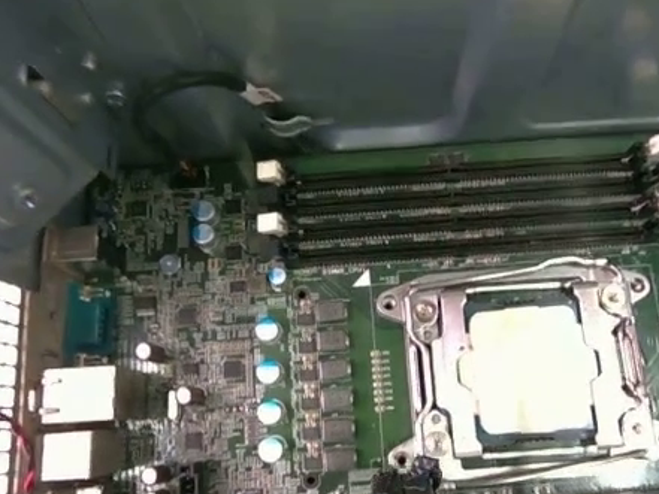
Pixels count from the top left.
Relative to the camera, point x=431, y=436 sits at a depth of 0.20 meters.
Relative to the camera, point x=455, y=94 sits at a depth of 0.21 meters.
Relative to the camera, point x=432, y=252 sits at a depth of 0.22 meters.
Relative to the camera, point x=121, y=354 sits at a depth of 0.22 meters.
Relative to the camera, point x=32, y=141 sits at a depth of 0.16 meters.
Relative to the camera, point x=183, y=202 sits at a depth of 0.24 meters.
Along the camera's viewing axis, point x=565, y=378 is 0.20 meters out.
